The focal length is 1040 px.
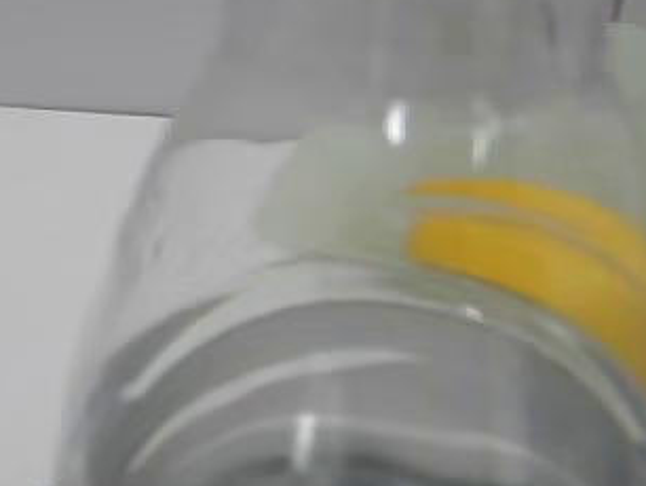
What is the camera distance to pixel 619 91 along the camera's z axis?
0.36 meters

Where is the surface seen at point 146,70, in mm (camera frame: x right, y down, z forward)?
(-72, -70, 427)

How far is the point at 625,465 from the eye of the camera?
0.764 feet

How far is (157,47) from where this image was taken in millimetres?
421

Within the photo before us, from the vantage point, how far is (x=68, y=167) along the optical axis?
0.38m

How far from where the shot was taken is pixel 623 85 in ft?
1.20

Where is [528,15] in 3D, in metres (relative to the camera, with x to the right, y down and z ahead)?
(0.071, -0.079, 0.362)

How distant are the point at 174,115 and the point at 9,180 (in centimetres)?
7.1

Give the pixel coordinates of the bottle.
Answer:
[374, 438]

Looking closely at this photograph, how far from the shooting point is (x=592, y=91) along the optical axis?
1.189ft

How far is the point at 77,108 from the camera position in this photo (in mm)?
437

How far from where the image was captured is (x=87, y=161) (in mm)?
389
